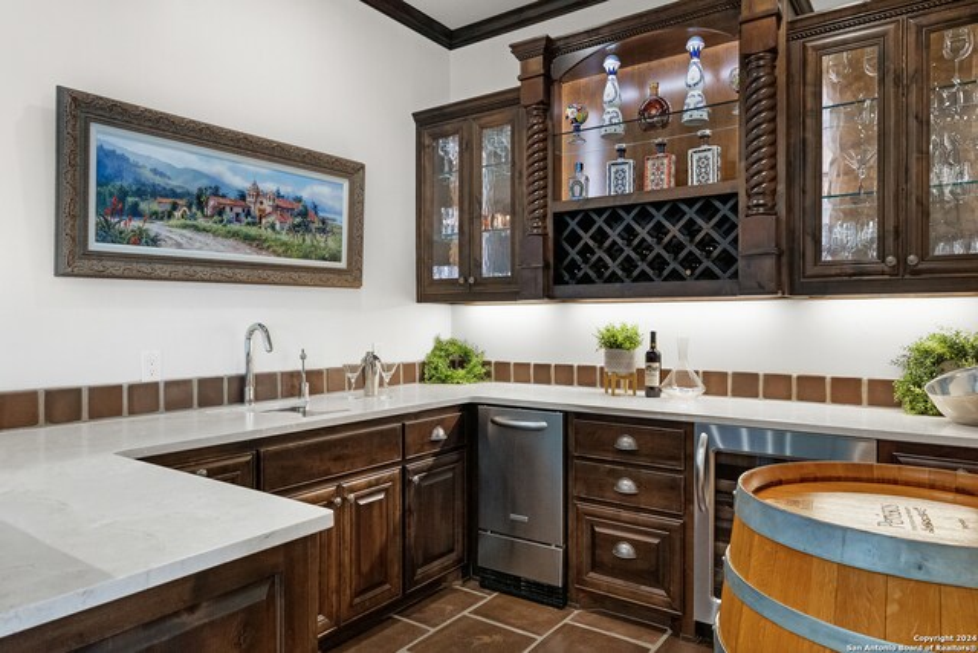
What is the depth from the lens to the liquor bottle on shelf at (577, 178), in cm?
317.8
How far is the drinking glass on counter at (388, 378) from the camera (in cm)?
344.3
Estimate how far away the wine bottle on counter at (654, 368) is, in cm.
297.1
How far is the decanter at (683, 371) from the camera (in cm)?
294.9
